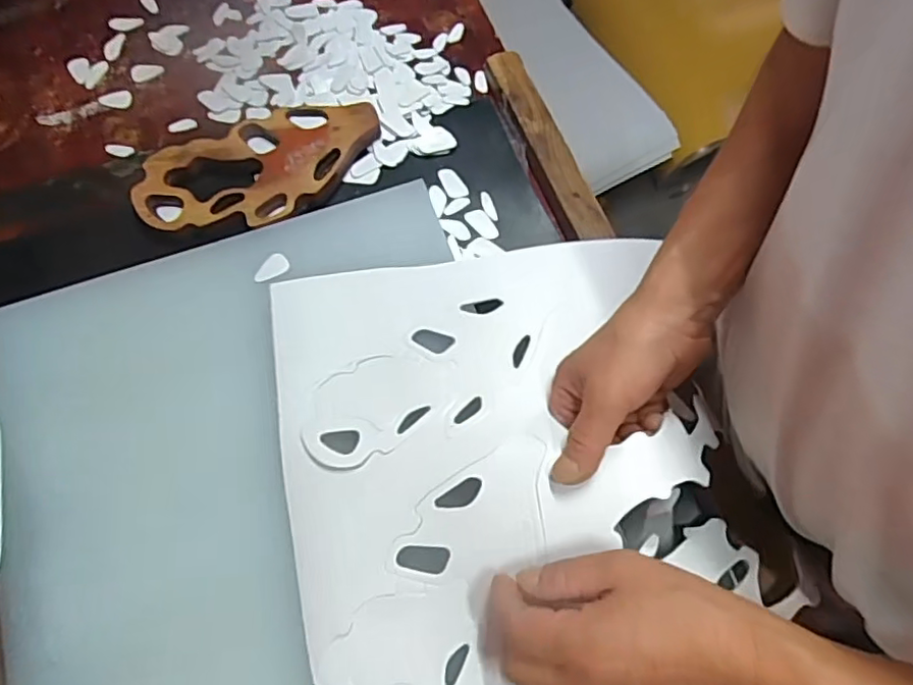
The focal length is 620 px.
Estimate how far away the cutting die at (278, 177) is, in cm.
57.4
